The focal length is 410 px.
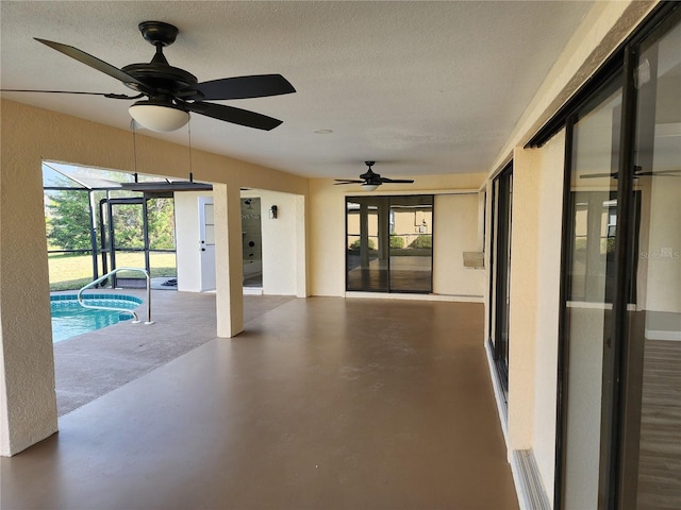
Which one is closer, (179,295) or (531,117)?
(531,117)

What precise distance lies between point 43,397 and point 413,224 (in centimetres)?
709

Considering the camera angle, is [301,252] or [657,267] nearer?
[657,267]

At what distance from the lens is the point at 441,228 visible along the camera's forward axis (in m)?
8.62

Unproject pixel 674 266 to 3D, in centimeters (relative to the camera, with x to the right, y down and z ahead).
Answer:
(83, 3, 102)

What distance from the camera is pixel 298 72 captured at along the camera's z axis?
241 cm

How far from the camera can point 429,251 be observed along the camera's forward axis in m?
8.84

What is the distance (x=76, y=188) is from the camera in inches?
407

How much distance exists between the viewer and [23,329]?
308 cm

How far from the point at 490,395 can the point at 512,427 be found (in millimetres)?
1112

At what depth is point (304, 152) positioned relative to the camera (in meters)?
5.31

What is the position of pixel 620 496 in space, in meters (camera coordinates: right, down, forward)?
(0.88, 0.76, 1.29)

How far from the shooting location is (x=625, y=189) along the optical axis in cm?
129

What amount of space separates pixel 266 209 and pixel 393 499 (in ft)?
24.7

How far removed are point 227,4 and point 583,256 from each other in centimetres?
183

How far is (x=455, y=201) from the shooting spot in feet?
27.8

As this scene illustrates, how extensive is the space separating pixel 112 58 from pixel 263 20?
99 centimetres

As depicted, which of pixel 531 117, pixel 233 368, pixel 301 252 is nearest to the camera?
pixel 531 117

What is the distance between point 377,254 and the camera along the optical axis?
920 cm

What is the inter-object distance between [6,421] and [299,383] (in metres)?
2.40

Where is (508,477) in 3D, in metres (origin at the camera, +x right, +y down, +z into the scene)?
(1.11, 1.48, 2.72)

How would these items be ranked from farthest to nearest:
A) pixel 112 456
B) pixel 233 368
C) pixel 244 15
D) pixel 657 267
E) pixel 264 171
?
pixel 264 171
pixel 233 368
pixel 112 456
pixel 244 15
pixel 657 267
